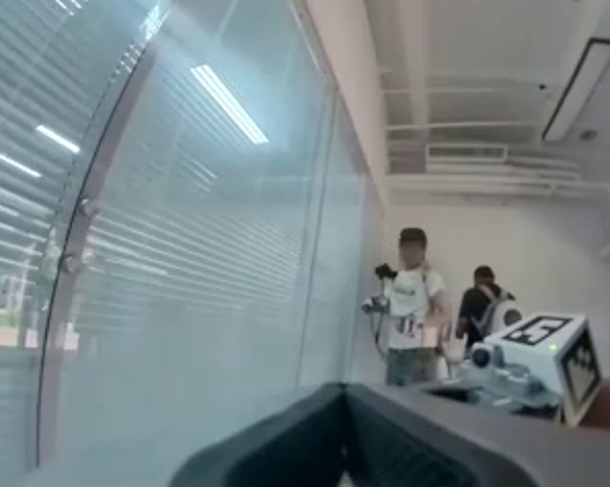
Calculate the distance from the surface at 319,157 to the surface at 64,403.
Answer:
143 cm
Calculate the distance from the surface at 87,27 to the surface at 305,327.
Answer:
135 cm
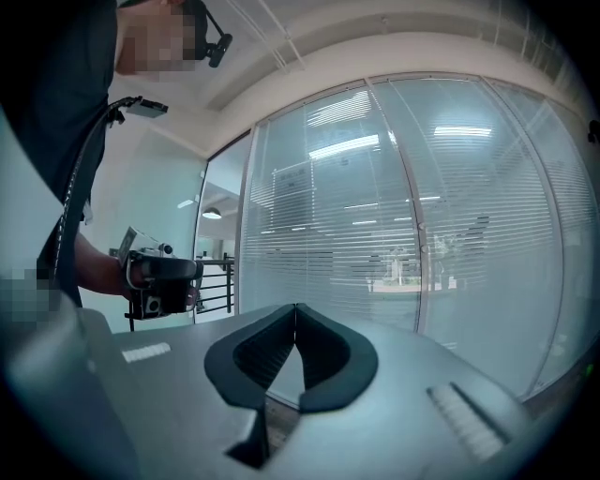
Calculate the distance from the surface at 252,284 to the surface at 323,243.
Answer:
56 cm
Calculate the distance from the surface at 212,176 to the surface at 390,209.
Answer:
198 cm
